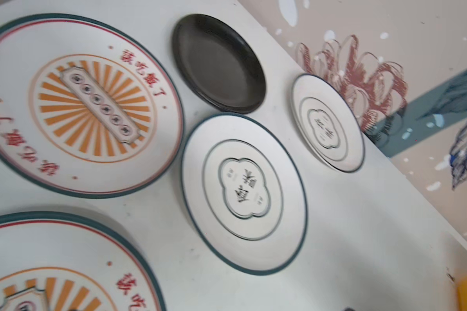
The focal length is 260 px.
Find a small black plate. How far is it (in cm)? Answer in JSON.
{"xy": [218, 62], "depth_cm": 37.2}
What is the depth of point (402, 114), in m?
0.508
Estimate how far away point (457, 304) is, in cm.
48.1
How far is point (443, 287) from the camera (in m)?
0.480
